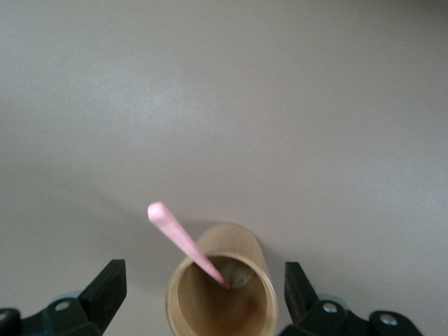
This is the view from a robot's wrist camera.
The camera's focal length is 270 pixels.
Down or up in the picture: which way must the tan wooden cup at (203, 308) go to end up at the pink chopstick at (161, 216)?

up

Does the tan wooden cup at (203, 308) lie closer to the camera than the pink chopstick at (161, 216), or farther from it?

farther

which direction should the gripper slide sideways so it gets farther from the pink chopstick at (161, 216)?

right

